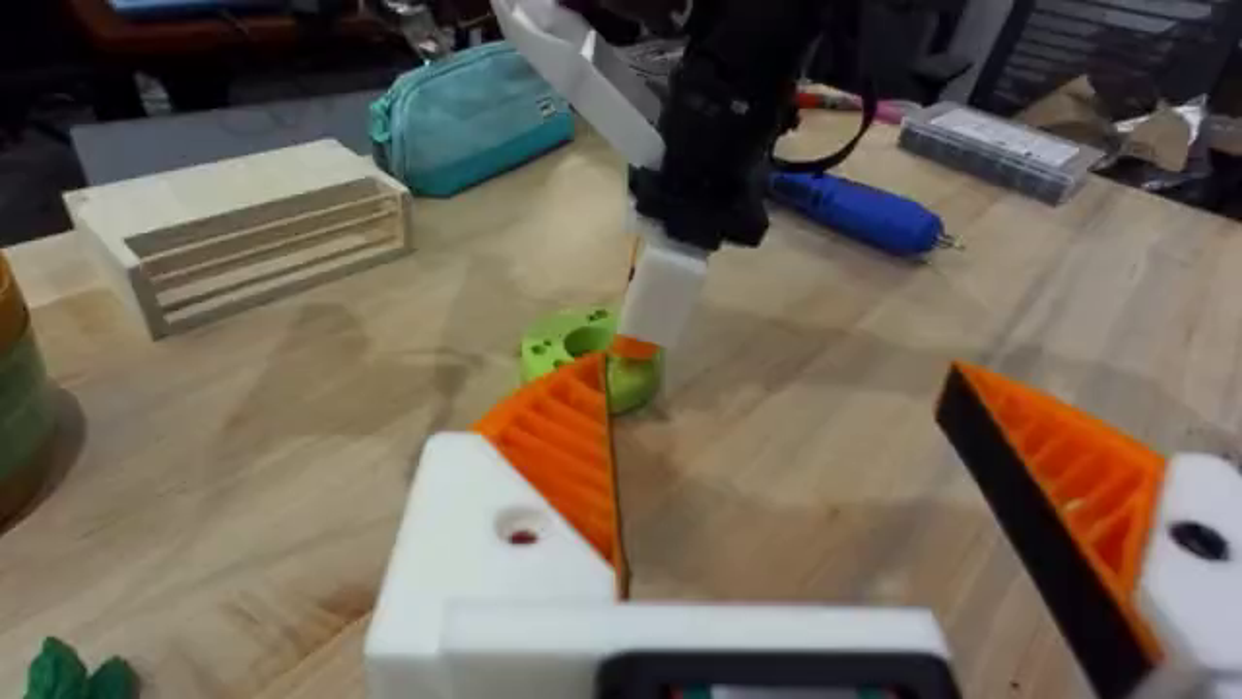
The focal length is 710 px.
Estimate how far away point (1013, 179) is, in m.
0.77
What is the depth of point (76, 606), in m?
0.29
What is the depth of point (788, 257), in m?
0.60
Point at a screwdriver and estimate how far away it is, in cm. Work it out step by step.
Position in the image: (864, 212)
Endpoints: (854, 237), (873, 188)
Span in the image = √((873 − 854)² + (237 − 188)²) = 53 px
True span ≈ 4.4 cm
Distance from the camera = focal length × true span ÷ span in the image = 710 × 4.4 ÷ 53 = 58.9 cm
